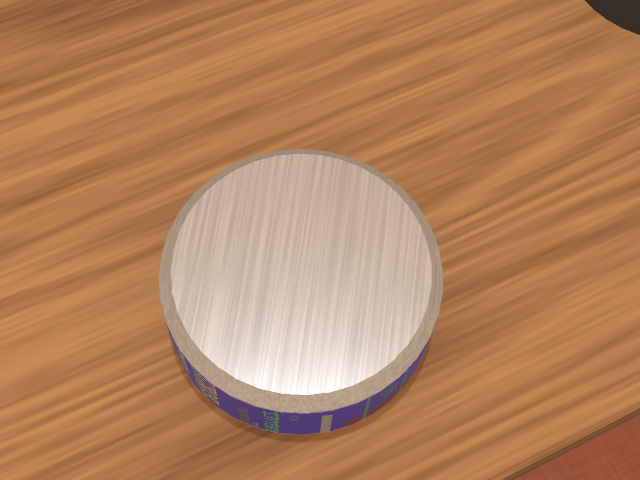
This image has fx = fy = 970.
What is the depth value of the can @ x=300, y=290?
28.3 centimeters, roughly.
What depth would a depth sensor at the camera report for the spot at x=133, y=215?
Roughly 33.0 centimeters.
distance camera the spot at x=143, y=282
It's roughly 32.0 centimeters from the lens.
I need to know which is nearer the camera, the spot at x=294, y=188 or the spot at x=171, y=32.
The nearer one is the spot at x=294, y=188.
